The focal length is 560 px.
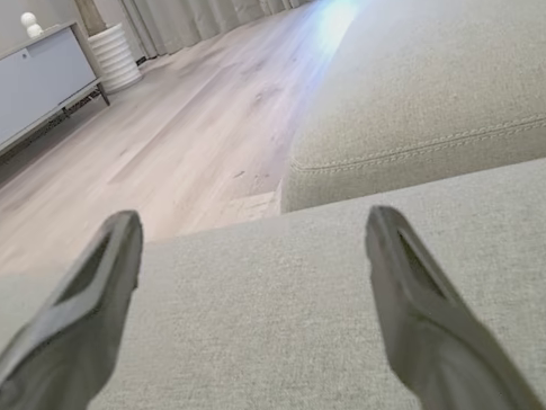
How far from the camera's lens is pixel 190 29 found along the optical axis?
3840mm

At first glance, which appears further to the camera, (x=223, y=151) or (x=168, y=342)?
(x=223, y=151)

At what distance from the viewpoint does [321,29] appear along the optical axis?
2659mm

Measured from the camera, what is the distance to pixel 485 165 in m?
0.474

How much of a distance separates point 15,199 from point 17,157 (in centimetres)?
77.4

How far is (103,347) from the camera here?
0.082 metres

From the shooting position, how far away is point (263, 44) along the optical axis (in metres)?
2.892

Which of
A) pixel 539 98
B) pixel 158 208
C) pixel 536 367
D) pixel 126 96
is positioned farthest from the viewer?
pixel 126 96

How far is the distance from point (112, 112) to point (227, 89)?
2.717 ft

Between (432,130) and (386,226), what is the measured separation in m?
0.425

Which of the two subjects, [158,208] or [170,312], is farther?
[158,208]

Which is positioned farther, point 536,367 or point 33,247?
point 33,247

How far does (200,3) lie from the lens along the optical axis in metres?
3.739

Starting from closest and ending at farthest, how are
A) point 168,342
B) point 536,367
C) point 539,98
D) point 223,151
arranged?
point 536,367, point 168,342, point 539,98, point 223,151

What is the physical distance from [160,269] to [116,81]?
10.365 feet

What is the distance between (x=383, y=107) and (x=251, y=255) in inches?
10.29

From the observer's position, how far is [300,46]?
2.526m

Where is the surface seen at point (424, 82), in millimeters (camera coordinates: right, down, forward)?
(149, -120, 548)

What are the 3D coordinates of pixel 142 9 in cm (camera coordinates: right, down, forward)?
(-92.5, -138.4, 382.9)

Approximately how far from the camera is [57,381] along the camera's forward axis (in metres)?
0.073

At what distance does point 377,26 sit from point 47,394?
809 mm

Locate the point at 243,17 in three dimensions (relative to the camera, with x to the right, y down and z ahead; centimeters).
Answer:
(-20.2, -128.0, 372.6)

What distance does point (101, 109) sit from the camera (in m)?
3.027
